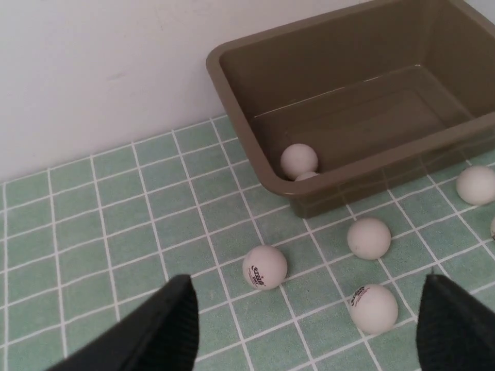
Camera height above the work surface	38.9cm
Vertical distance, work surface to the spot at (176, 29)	12.2cm
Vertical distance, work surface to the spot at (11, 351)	0.0cm
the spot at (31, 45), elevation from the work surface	14.6cm
